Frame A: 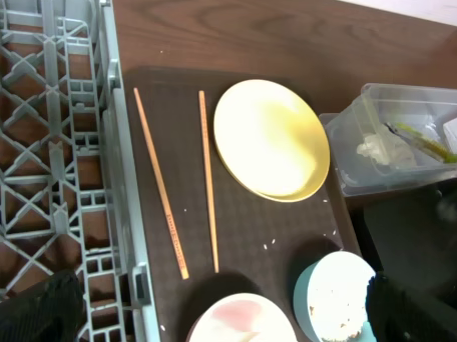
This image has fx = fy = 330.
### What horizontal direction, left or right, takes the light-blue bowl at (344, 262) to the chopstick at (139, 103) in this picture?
left

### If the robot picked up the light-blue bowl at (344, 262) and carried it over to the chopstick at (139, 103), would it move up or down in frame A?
up

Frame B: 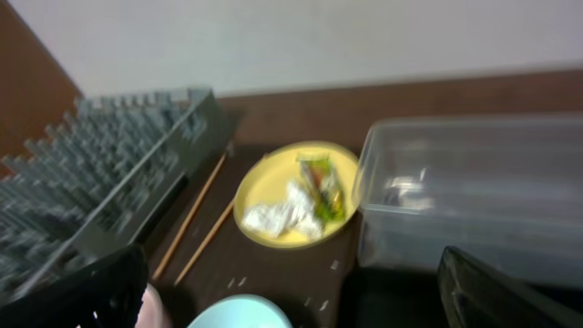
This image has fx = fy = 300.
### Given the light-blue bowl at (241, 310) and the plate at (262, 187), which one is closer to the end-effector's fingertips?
light-blue bowl

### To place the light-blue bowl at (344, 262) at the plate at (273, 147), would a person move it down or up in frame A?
up

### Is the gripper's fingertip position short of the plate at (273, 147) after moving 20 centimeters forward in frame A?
yes

